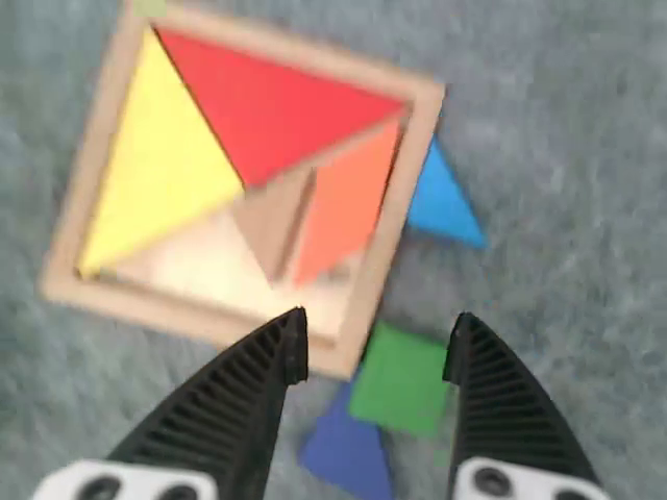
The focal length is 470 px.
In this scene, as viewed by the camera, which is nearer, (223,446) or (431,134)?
(223,446)

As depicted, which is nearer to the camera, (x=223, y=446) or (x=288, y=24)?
(x=223, y=446)

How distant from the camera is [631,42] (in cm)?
19.9

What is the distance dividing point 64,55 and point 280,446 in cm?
18.6

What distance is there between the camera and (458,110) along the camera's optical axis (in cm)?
19.7

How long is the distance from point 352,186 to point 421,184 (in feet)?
0.092

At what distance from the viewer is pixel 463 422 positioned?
88 millimetres

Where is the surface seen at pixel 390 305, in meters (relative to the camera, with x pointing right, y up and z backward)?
(0.020, -0.023, -0.197)

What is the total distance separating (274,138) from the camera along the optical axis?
0.191 m

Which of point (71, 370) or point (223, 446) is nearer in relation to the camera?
point (223, 446)

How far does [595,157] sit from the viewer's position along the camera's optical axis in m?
0.198

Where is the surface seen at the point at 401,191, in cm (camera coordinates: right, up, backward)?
(2.4, 2.4, -19.0)

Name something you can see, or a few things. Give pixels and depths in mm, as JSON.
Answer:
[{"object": "yellow triangle", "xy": [157, 168], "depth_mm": 191}, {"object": "light blue triangle", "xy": [443, 203], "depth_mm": 192}, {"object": "tray", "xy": [412, 177], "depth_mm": 191}, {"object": "green square", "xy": [401, 378], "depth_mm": 190}]

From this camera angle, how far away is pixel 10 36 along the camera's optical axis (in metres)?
0.194

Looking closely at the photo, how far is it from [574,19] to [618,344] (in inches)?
5.44

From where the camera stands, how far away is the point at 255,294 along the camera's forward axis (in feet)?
0.637

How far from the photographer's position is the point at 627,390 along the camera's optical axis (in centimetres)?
20.0

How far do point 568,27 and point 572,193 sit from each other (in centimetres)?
7.0
